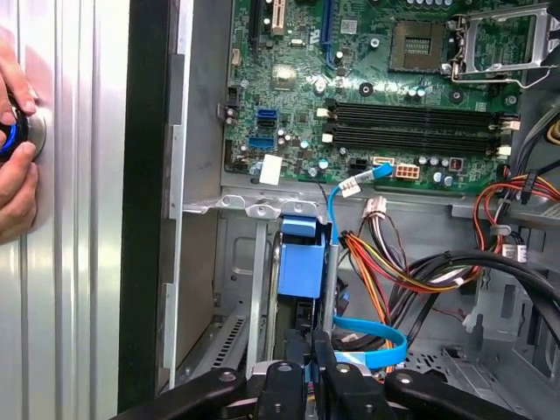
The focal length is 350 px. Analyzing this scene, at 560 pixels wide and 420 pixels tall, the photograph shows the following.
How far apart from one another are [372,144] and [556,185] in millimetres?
164

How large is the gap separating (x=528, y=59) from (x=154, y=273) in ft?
1.027

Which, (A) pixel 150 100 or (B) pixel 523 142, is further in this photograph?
(B) pixel 523 142

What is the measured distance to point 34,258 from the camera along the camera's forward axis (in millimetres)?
362

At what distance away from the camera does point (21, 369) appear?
0.375 metres

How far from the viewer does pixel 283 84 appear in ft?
0.994

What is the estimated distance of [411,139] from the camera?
29.2 cm

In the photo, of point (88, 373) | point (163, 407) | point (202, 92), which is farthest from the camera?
point (88, 373)

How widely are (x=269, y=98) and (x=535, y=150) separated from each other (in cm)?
23.6

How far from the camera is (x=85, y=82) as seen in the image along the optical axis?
0.339 m

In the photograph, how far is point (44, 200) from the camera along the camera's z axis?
1.165ft

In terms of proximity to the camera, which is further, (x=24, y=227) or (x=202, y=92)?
(x=24, y=227)

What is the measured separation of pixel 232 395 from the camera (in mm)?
101

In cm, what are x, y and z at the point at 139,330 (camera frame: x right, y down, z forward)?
(-6.8, 5.6, 16.8)

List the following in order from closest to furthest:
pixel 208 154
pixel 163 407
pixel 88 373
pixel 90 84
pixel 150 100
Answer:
pixel 163 407, pixel 150 100, pixel 208 154, pixel 90 84, pixel 88 373

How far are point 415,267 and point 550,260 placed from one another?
0.290 ft

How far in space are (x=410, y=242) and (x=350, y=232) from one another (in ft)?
0.210

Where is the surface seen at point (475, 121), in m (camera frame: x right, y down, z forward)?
(0.163, -0.077, 0.285)

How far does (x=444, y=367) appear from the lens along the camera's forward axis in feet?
0.982

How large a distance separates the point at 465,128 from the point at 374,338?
18.7 centimetres

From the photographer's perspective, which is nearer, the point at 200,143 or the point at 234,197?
the point at 234,197

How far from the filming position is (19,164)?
32.3cm

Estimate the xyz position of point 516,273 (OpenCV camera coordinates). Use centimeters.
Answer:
(15.6, 3.9, 22.6)
